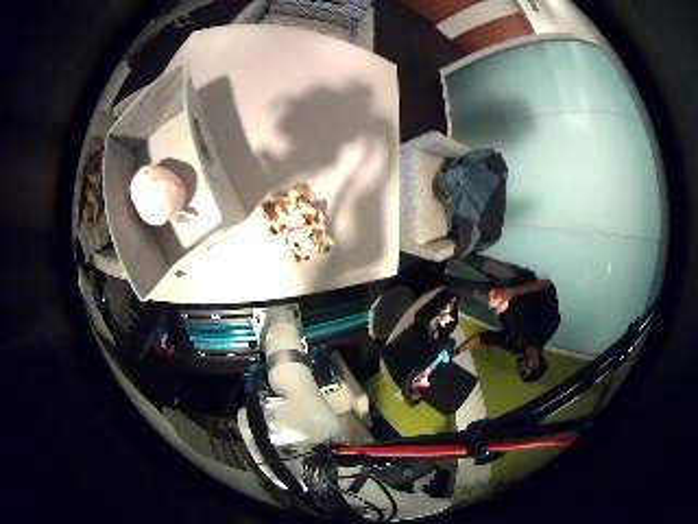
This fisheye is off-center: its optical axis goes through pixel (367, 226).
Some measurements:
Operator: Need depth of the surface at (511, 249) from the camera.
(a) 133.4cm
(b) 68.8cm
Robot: a
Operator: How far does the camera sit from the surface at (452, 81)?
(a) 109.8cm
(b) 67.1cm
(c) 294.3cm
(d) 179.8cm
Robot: d
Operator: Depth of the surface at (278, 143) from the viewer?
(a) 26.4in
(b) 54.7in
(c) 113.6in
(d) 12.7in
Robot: d
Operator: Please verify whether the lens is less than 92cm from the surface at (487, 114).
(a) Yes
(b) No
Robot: b
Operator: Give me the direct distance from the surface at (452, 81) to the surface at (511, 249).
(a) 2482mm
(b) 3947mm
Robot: a
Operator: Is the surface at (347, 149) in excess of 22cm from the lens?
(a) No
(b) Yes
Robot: b
